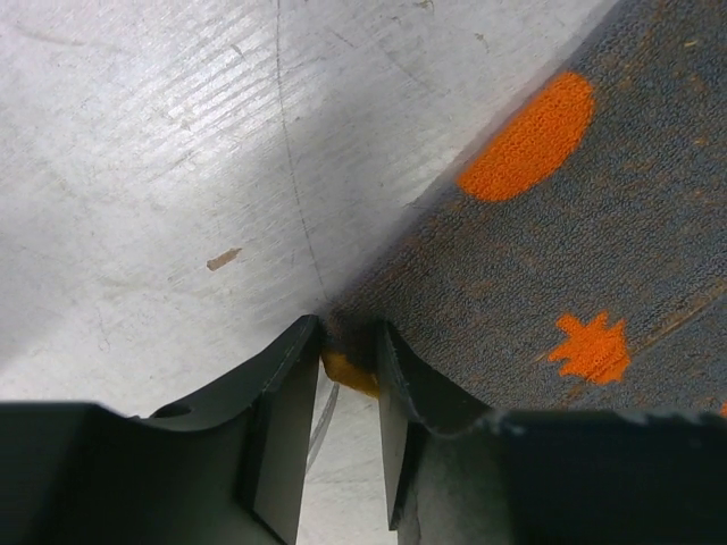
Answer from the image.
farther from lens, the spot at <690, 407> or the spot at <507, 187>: The spot at <690, 407>.
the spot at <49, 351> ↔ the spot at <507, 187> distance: 16.0 cm.
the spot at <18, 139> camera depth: 12.0 cm.
